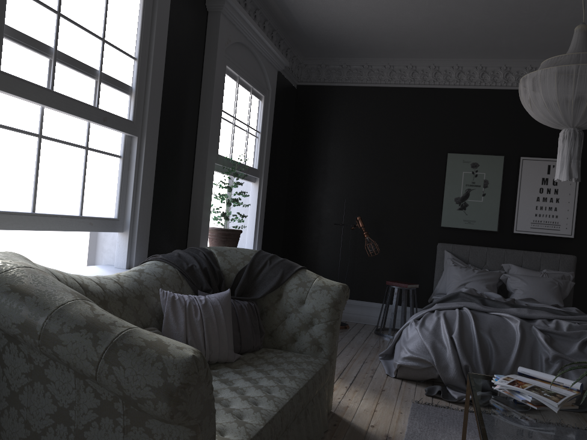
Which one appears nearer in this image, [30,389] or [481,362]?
[30,389]

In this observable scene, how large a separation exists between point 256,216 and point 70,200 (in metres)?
3.38

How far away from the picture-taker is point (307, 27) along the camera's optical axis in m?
6.90

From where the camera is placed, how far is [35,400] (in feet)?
6.19

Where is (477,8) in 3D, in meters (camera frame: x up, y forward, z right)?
(2.32, 5.88, 2.02)

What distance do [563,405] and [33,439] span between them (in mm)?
2334

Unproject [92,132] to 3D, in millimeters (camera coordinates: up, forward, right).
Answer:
(586, 3598, -1349)

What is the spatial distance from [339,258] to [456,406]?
386cm

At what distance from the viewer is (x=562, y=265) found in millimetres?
7040

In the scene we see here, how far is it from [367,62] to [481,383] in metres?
5.91

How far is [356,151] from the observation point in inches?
315

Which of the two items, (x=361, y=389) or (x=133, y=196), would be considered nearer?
(x=133, y=196)

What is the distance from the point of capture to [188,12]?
4.79 m

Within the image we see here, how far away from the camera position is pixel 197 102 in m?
5.11

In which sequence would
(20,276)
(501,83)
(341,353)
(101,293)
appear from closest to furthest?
(20,276) < (101,293) < (341,353) < (501,83)

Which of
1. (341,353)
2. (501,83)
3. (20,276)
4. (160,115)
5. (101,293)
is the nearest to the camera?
(20,276)

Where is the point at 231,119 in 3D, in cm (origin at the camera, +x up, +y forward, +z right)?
(107, 573, -66)

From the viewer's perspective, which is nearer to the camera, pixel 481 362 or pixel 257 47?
pixel 481 362

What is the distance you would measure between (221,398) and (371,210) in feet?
18.2

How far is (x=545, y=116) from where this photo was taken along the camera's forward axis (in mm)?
3855

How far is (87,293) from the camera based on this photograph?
2.68 m

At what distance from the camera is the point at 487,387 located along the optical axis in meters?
2.89

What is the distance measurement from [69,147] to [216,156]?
82.3 inches
